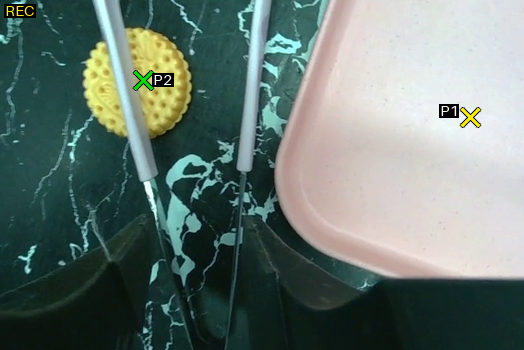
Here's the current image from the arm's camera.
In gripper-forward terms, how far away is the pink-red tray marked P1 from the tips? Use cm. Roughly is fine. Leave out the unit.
3
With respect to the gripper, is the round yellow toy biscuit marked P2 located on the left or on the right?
left
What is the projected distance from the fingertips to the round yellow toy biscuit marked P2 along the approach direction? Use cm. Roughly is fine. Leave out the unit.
6
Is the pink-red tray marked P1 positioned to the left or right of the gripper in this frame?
right
